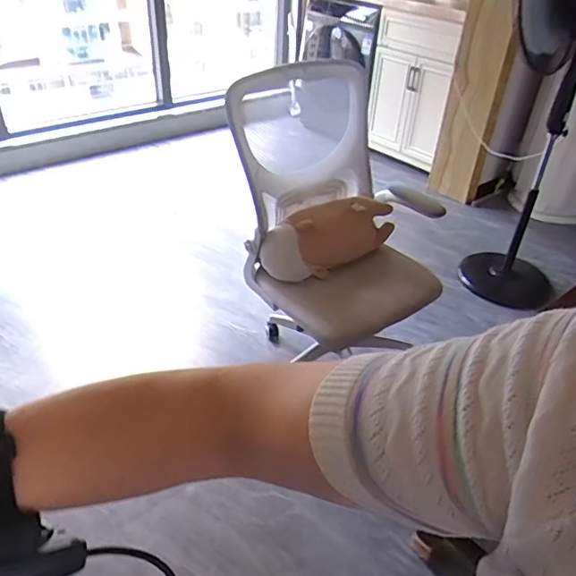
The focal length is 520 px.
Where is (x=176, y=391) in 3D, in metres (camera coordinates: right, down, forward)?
(-0.062, 0.057, 0.289)

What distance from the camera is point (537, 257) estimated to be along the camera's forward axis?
7.988 feet

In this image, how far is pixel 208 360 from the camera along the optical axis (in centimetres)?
171.0

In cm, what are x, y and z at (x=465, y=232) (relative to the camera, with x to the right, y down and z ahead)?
(88.4, -27.8, 260.1)

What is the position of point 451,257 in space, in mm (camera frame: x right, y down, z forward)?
(739, -140, 2366)

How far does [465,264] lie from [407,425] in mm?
2181

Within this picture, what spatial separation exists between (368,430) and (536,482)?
7.0 centimetres

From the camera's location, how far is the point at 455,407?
0.21 metres

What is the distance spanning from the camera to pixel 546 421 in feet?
0.58

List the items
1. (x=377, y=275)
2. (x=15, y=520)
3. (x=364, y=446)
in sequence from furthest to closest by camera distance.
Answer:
(x=377, y=275) > (x=15, y=520) > (x=364, y=446)

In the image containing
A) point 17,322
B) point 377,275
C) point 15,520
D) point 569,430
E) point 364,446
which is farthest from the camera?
point 17,322

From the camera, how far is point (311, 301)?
142.3 cm

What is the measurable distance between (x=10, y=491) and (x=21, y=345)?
160.4 cm

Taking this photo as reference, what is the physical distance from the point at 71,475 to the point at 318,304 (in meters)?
1.17

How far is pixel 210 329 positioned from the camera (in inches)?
69.77

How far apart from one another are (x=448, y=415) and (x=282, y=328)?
157.8cm

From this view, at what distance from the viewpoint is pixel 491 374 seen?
20.5 centimetres

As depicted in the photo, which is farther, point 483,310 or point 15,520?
point 483,310

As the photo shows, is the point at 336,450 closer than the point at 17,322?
Yes

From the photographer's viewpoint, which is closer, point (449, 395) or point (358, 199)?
point (449, 395)

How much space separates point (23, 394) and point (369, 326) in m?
1.02

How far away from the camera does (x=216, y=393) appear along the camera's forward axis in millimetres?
288

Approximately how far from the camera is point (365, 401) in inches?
9.22
